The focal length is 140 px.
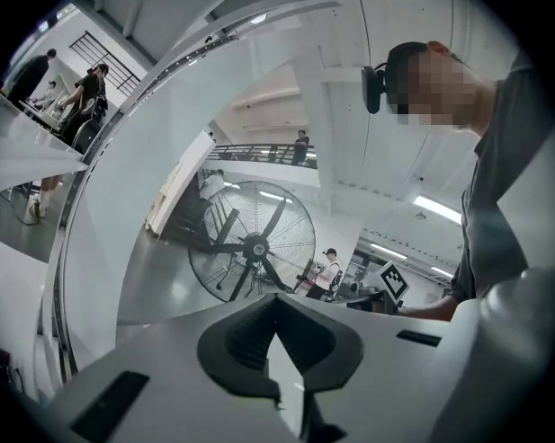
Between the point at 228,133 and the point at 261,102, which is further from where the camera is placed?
the point at 228,133

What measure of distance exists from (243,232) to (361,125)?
6.091 ft

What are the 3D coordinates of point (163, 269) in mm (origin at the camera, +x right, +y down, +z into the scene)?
(-1816, 758, 1697)

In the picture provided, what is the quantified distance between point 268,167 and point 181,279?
301.7cm

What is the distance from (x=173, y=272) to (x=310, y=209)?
3.343m

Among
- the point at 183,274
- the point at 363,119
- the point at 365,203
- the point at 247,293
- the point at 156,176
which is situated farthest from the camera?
the point at 365,203

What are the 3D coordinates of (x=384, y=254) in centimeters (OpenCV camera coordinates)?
(347.0, 106.2, 369.7)

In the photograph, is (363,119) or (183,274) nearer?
(363,119)

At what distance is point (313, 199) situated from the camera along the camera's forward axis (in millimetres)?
3457

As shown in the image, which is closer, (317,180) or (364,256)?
(317,180)

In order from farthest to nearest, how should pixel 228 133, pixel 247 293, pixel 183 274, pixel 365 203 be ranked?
pixel 228 133 > pixel 365 203 > pixel 183 274 > pixel 247 293

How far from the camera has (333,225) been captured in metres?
3.290

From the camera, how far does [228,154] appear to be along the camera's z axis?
4103 millimetres

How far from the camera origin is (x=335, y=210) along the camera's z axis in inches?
134.64

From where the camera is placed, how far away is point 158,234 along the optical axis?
1.811m

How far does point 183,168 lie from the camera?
2121mm

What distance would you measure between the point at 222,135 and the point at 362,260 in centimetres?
707.1

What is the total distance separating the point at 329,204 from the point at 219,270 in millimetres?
2842

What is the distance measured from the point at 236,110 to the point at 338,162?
4.857 m

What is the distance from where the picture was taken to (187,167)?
6.871 ft

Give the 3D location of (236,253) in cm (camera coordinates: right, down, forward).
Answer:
(-23.9, 18.7, 75.0)

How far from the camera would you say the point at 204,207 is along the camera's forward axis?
0.677 metres

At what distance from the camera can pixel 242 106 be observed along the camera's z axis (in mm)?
4164
